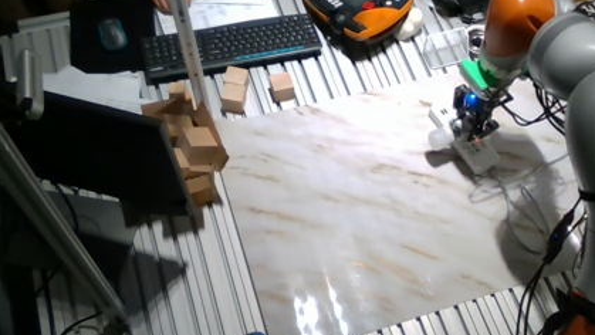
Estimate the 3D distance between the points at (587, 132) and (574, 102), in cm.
4.9
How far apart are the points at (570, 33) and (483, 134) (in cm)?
46.9
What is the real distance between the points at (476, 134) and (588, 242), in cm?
58.9
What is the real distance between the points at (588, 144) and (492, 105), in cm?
55.2
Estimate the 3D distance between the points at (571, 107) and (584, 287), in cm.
27.2
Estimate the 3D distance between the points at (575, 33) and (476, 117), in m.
0.458
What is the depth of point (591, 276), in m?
0.966
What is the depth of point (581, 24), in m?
1.034
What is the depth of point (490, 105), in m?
1.419
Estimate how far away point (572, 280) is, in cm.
101.1
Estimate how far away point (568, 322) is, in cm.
98.1
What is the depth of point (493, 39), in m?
1.240
